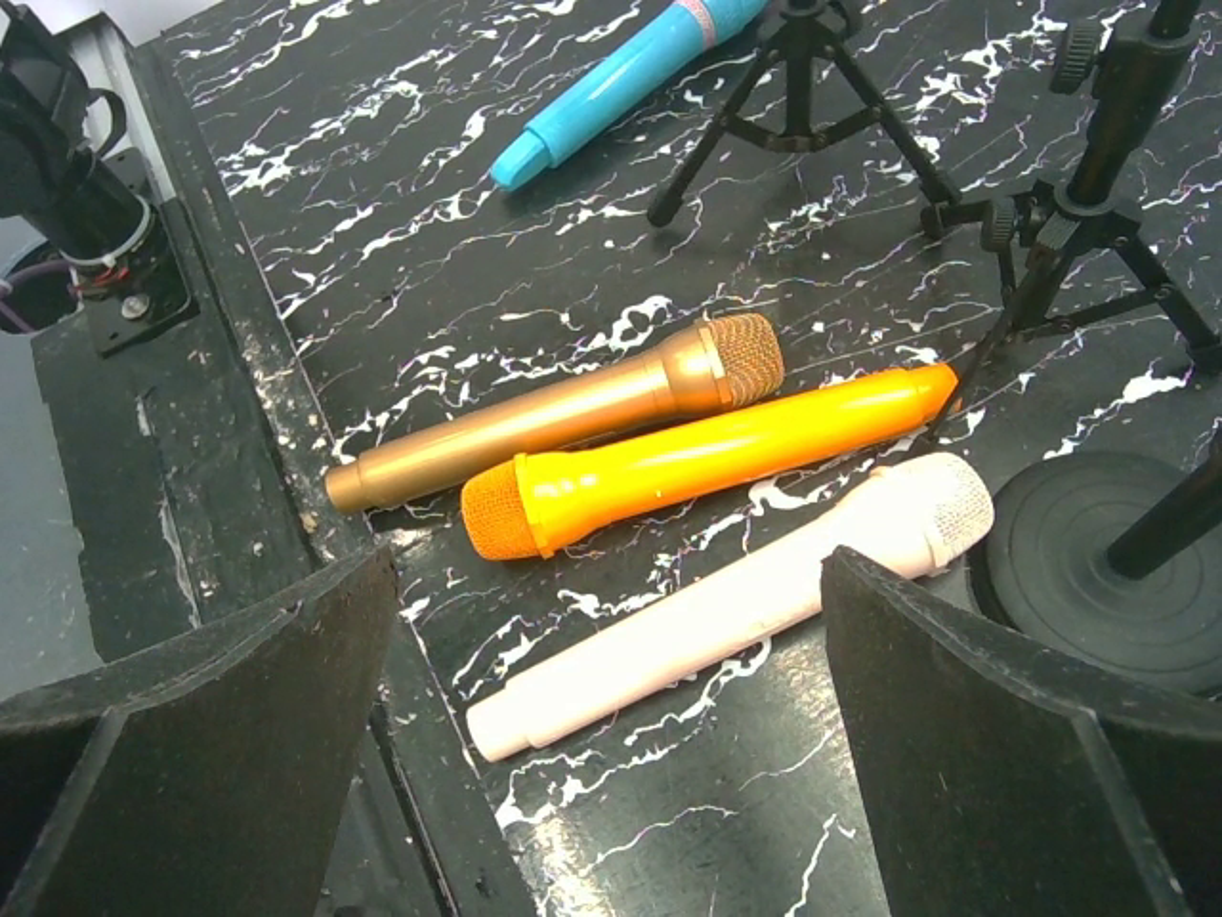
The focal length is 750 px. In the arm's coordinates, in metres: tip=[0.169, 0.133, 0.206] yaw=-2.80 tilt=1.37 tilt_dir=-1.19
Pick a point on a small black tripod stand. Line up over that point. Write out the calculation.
Small black tripod stand: at (808, 29)
Spot straight below the gripper: (688, 731)
Offset right in the image: about 0.082 m
Offset up in the image: about 0.307 m
Image right, in the arm's axes = (cos(yaw), sin(yaw)) = (cos(-2.80), sin(-2.80)) = (-0.942, -0.335)
Image up, in the arm's axes = (-sin(yaw), cos(yaw)) = (0.335, -0.942)
Move = offset right * image right + offset up * image up = 0.082 * (-0.942, -0.335) + 0.307 * (0.335, -0.942) = (0.026, -0.317) m
Target = tip + move = (0.169, 0.133) + (0.026, -0.317) = (0.195, -0.184) m
Distance to move = sqrt(0.026^2 + (-0.317)^2) = 0.318 m
Lined up to begin with (within 0.02 m)? 0.318 >= 0.02, so no
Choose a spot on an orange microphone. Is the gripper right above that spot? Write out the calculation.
Orange microphone: at (537, 505)
Spot straight below the gripper: (688, 731)
Offset right in the image: about -0.058 m
Offset up in the image: about 0.088 m
Image right, in the arm's axes = (cos(yaw), sin(yaw)) = (cos(-2.80), sin(-2.80)) = (-0.942, -0.335)
Image up, in the arm's axes = (-sin(yaw), cos(yaw)) = (0.335, -0.942)
Move = offset right * image right + offset up * image up = -0.058 * (-0.942, -0.335) + 0.088 * (0.335, -0.942) = (0.084, -0.063) m
Target = tip + move = (0.169, 0.133) + (0.084, -0.063) = (0.253, 0.070) m
Distance to move = sqrt(0.084^2 + (-0.063)^2) = 0.105 m
Lined up (within 0.02 m)? 0.105 >= 0.02, so no
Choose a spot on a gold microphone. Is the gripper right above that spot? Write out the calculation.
Gold microphone: at (715, 367)
Spot straight below the gripper: (688, 731)
Offset right in the image: about 0.023 m
Offset up in the image: about 0.153 m
Image right, in the arm's axes = (cos(yaw), sin(yaw)) = (cos(-2.80), sin(-2.80)) = (-0.942, -0.335)
Image up, in the arm's axes = (-sin(yaw), cos(yaw)) = (0.335, -0.942)
Move = offset right * image right + offset up * image up = 0.023 * (-0.942, -0.335) + 0.153 * (0.335, -0.942) = (0.030, -0.152) m
Target = tip + move = (0.169, 0.133) + (0.030, -0.152) = (0.199, -0.019) m
Distance to move = sqrt(0.030^2 + (-0.152)^2) = 0.155 m
Lined up (within 0.02 m)? 0.155 >= 0.02, so no
